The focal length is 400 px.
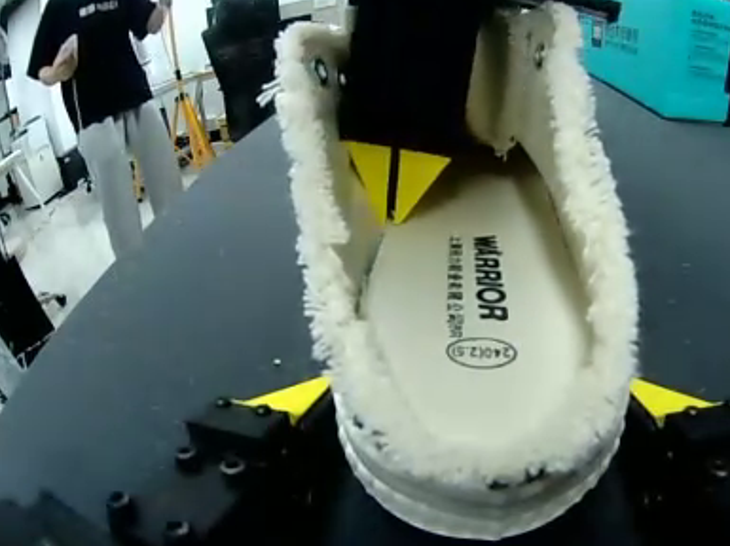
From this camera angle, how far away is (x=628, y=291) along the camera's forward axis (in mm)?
67

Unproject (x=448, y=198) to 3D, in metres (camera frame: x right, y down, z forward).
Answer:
(0.033, -0.029, 0.152)

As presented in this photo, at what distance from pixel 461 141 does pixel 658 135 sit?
0.269m

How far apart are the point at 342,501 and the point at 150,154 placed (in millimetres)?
1687

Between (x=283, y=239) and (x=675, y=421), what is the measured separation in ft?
0.642

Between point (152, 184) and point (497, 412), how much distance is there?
5.823 ft

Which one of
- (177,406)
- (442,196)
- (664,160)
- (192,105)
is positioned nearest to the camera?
(177,406)

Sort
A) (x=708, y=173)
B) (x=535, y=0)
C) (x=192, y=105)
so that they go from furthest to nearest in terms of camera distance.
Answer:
(x=192, y=105)
(x=708, y=173)
(x=535, y=0)

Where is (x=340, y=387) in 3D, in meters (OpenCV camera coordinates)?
(-0.005, 0.022, 0.075)

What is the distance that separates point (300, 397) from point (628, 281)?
83 millimetres

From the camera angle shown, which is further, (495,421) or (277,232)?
(277,232)

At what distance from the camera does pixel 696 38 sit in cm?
23.7

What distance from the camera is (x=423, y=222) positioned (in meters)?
0.145

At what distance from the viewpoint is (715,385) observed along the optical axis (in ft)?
0.290

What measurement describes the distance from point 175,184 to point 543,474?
182.6 centimetres

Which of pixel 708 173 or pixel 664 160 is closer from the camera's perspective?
pixel 708 173

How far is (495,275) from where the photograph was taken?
0.106 m

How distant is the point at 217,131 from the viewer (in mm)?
3247

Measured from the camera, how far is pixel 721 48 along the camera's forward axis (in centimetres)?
23.0

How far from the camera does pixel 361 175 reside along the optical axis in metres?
0.154

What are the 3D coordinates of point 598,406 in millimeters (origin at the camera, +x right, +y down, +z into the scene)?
(38, 24, 57)

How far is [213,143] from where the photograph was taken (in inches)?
128.16
